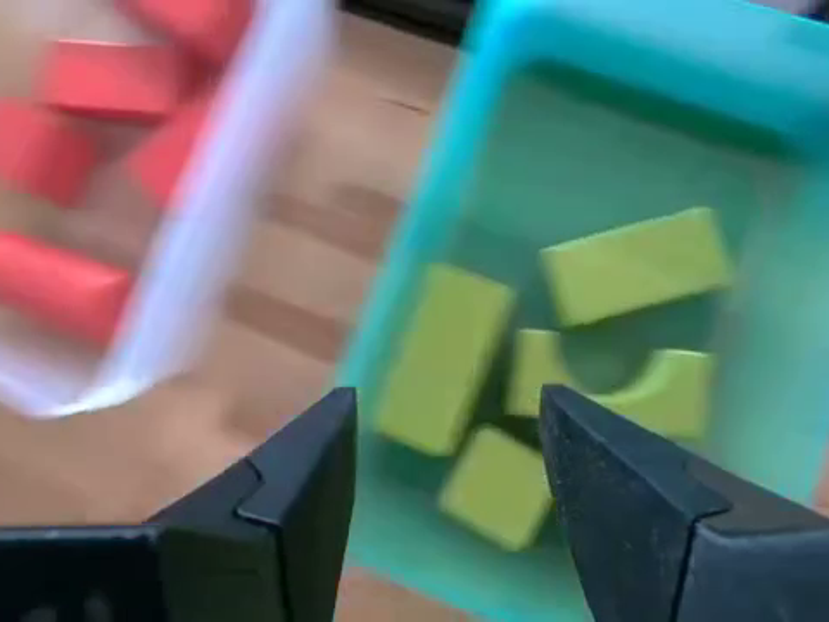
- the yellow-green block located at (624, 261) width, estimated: 2.9 cm
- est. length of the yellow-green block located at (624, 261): 6.0 cm
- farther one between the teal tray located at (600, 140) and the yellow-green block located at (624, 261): the teal tray
